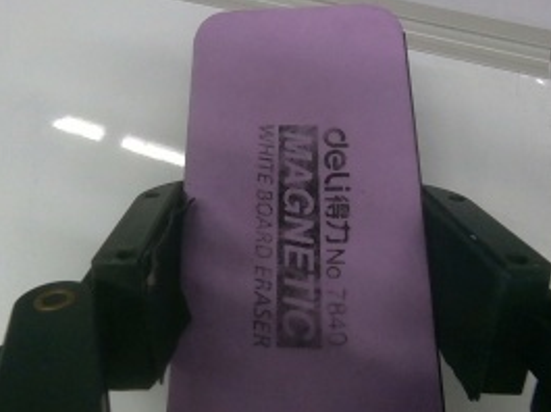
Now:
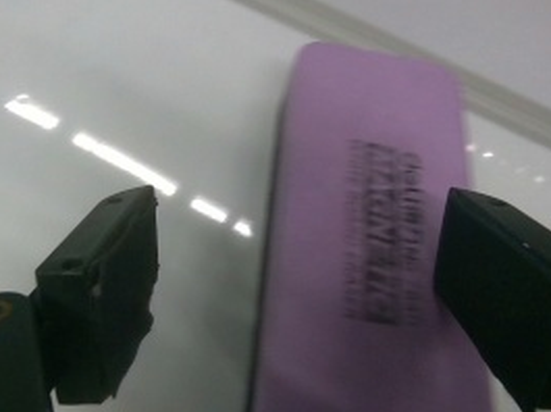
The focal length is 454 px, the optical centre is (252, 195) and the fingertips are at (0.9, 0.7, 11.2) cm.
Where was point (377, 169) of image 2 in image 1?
[293, 157]
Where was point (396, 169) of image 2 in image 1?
[317, 153]
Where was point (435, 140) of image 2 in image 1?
[371, 107]
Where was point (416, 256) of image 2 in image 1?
[342, 259]
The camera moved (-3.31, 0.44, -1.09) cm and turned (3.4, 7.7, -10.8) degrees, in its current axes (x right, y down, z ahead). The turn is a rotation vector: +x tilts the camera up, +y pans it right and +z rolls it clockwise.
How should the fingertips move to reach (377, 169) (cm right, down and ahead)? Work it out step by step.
Match in image 1: (293, 157)
Lens distortion: small
With the camera's turn undone = (293, 157) rotated by (-3.4, -7.7, 10.8) degrees = (236, 187)
Disparity in x = 236 - 377 = -141 px
Pixels from centre = 236 - 252 = -16 px
Depth = (focal length * move right - pixels from centre * move ahead) / disparity = (454 * (-3.31) - (-16) * (-1.09)) / (-141) = (-1502.74 - 17.44) / (-141) = -1520.18 / (-141) = 10.8 cm
Right of the camera = (x - centre x) * depth / focal length = (377 - 252) * 10.8 / 454 = 3.0 cm
Down from the camera = (y - centre y) * depth / focal length = (169 - 195) * 10.8 / 454 = -0.6 cm
From the fingertips = (right, down, depth) - fingertips = (3.0, -0.6, 10.8) - (0.9, 0.7, 11.2) = (2.1, -1.3, -0.4) cm
Is that point where the fingertips would close? maybe
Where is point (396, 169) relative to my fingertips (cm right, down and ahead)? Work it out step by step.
Match in image 1: (317, 153)
Lens distortion: small
With the camera's turn undone = (317, 153) rotated by (-3.4, -7.7, 10.8) degrees = (260, 187)
Disparity in x = 260 - 396 = -136 px
Pixels from centre = 260 - 252 = 8 px
Depth = (focal length * move right - pixels from centre * move ahead) / disparity = (454 * (-3.31) - 8 * (-1.09)) / (-136) = (-1502.74 - (-8.72)) / (-136) = -1494.02 / (-136) = 11.0 cm
Right of the camera = (x - centre x) * depth / focal length = (396 - 252) * 11.0 / 454 = 3.5 cm
Down from the camera = (y - centre y) * depth / focal length = (169 - 195) * 11.0 / 454 = -0.6 cm
From the fingertips = (right, down, depth) - fingertips = (3.5, -0.6, 11.0) - (0.9, 0.7, 11.2) = (2.6, -1.3, -0.2) cm
Is that point where the fingertips would close? maybe
